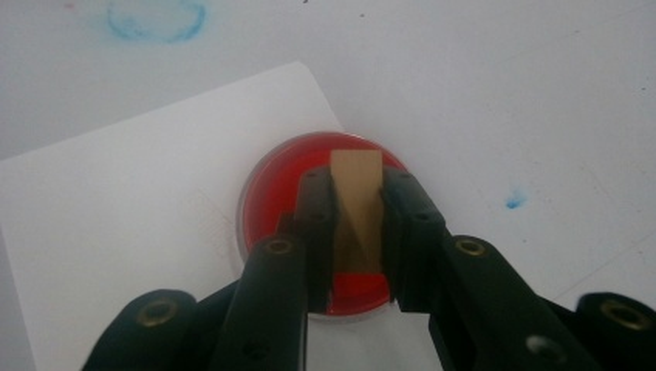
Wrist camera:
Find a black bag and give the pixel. Not in this picture.
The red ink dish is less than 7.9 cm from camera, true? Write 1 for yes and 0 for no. 0
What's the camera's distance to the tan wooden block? About 10 cm.
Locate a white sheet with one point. column 116, row 232
